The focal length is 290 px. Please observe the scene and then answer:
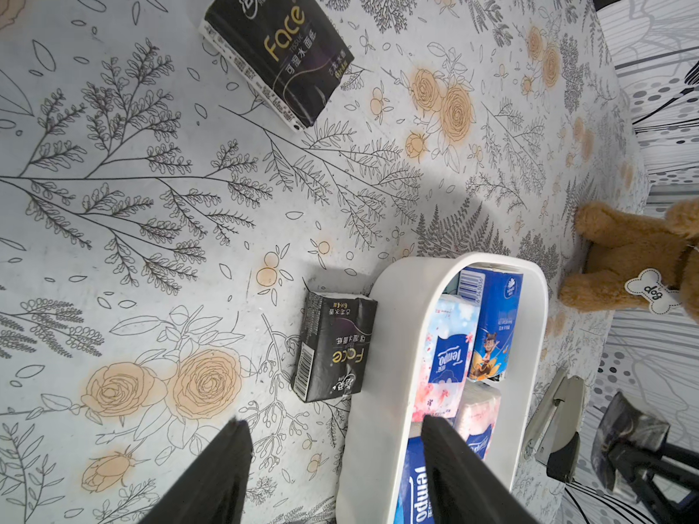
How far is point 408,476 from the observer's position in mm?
202

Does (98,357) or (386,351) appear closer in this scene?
(98,357)

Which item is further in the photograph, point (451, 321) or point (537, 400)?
point (537, 400)

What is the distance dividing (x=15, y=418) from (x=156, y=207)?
0.102 m

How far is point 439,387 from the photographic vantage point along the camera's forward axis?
19.4cm

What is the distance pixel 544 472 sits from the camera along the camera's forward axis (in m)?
0.536

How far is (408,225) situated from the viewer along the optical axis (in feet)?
0.793

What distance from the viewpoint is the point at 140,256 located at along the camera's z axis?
5.31 inches

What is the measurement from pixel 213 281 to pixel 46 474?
10.8 centimetres

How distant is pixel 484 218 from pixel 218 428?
0.285m

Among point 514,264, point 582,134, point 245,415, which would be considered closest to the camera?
point 245,415

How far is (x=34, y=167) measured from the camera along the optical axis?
10.9 cm

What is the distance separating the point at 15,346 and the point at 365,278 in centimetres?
18.8

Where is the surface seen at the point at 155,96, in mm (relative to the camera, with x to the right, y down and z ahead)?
(-89, -71, 130)

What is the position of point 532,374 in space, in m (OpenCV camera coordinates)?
(0.157, 0.092, 0.266)

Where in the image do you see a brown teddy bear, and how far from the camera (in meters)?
(669, 263), 0.382 meters

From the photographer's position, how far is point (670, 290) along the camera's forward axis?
15.15 inches

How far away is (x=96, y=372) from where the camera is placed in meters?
0.131
